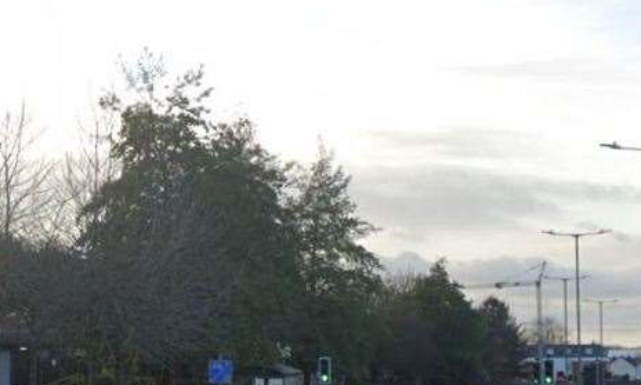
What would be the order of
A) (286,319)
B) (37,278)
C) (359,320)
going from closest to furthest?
1. (37,278)
2. (286,319)
3. (359,320)

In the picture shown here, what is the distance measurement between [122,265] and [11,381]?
26516 millimetres

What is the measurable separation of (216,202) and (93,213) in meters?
11.8

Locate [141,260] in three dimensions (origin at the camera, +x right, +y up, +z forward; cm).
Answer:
(-635, -240, 4871)

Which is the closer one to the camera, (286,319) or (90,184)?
(90,184)

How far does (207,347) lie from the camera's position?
57.5 m

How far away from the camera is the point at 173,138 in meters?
61.3

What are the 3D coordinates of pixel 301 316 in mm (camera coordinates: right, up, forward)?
(-969, -6459, 71604)

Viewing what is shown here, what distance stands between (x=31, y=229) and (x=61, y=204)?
5.69 feet

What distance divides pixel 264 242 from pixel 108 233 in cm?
1621

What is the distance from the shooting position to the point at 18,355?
72.9 m

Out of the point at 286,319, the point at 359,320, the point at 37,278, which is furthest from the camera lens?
the point at 359,320

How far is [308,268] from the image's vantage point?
74.7 m

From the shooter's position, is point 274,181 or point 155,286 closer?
point 155,286

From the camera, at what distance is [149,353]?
5203 cm

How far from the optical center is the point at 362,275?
79.2m

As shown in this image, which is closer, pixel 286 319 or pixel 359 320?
pixel 286 319

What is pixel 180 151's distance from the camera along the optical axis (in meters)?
61.1

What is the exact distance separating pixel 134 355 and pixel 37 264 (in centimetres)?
787

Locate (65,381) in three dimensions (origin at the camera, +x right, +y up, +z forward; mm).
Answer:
(-12657, -9388, 67534)

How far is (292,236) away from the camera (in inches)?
2717

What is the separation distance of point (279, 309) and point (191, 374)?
235 inches

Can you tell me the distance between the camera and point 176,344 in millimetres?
51911
